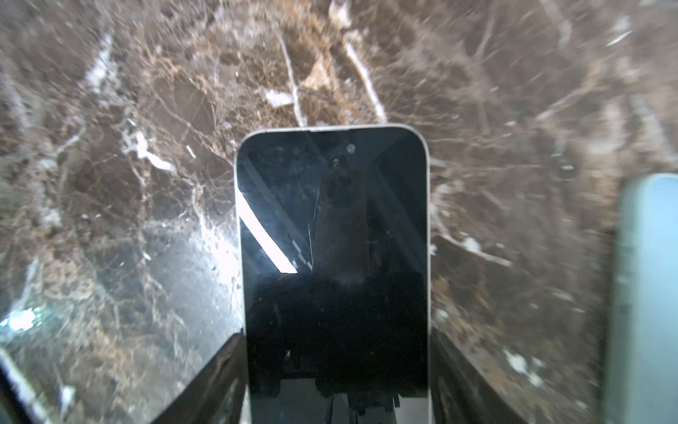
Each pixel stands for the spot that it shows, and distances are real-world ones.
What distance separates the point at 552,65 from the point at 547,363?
155 mm

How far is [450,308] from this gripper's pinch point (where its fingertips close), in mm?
68

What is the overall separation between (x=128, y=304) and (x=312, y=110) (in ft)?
0.43

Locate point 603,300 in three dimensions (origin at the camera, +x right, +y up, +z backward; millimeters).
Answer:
(146, -47, -131)

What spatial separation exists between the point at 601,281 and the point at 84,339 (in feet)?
0.90

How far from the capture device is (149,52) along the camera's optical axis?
12.4cm

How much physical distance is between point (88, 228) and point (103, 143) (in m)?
0.04

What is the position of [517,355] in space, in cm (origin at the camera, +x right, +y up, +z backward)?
(9.5, -7.3, -12.6)

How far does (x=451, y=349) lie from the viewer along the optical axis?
8.0 cm

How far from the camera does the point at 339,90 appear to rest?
128 millimetres

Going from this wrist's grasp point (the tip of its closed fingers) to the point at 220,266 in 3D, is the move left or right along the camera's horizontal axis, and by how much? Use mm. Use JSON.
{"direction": "left", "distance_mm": 60}

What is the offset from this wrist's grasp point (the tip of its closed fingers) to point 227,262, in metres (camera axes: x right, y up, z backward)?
(-0.056, 0.025, -0.027)

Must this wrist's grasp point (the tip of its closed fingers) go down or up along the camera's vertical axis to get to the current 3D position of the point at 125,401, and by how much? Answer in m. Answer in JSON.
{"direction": "down", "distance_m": 0.038}

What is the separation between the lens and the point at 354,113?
0.421 feet

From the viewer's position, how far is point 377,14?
13.1cm

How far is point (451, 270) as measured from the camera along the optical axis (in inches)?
4.99

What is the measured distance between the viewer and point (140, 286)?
0.392ft

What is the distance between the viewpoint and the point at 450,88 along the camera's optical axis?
0.13 m

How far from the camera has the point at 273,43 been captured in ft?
0.42

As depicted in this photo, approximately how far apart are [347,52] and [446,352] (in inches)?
5.46

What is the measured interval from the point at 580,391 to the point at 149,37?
11.40 inches

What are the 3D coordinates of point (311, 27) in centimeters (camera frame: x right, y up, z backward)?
(-1.5, 9.3, -12.9)
